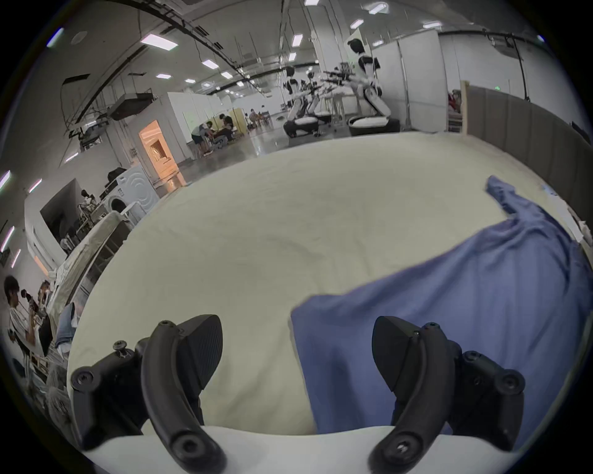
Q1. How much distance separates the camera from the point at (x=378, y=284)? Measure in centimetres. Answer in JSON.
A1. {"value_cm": 17.6}

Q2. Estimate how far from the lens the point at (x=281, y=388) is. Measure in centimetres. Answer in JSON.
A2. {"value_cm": 12.2}

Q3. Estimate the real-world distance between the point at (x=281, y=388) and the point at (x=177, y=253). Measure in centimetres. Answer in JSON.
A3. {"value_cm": 34.5}

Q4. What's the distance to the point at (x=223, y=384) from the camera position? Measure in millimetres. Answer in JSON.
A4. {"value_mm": 130}

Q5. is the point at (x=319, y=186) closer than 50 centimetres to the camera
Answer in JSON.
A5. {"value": true}

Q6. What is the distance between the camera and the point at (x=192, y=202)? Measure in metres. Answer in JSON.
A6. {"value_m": 0.556}

